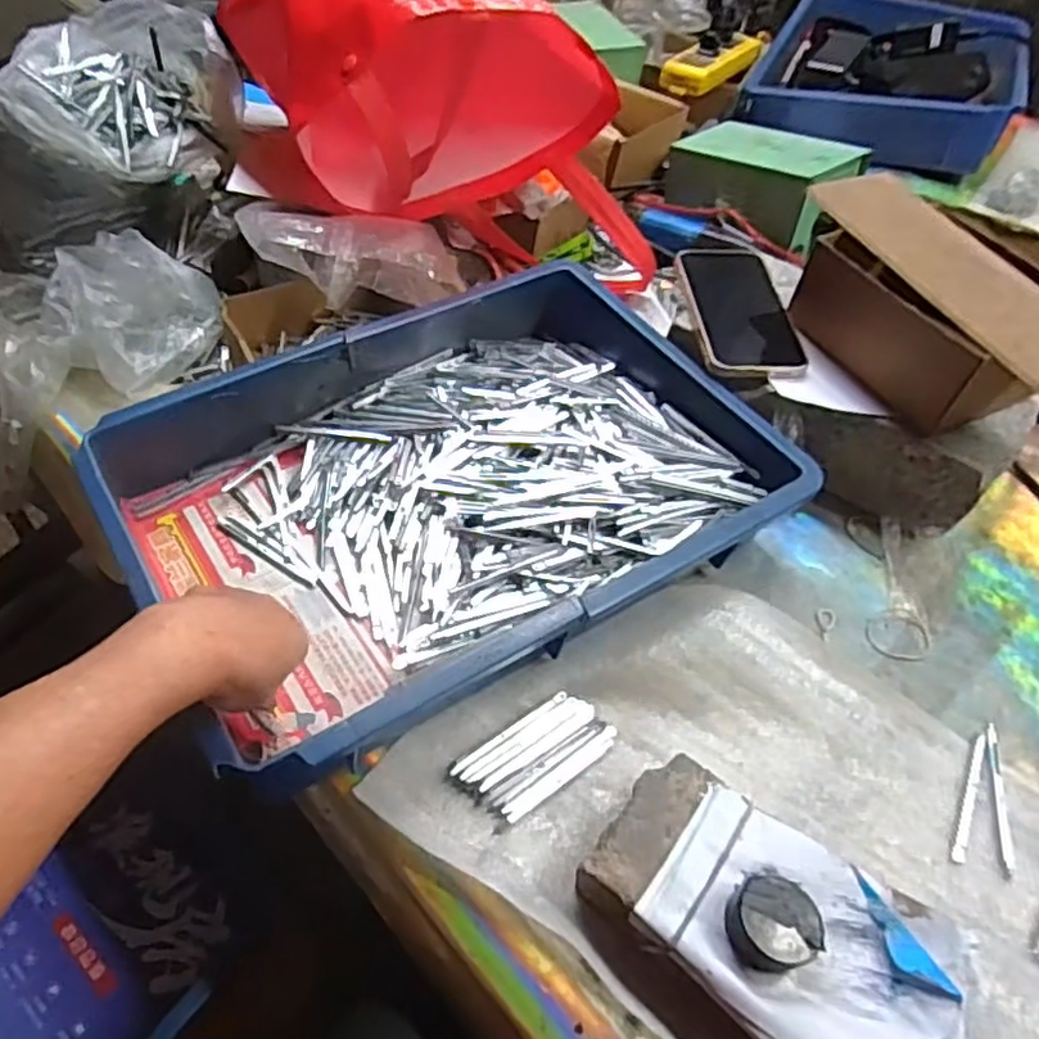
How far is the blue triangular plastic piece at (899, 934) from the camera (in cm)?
37.8
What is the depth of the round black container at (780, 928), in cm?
37.7
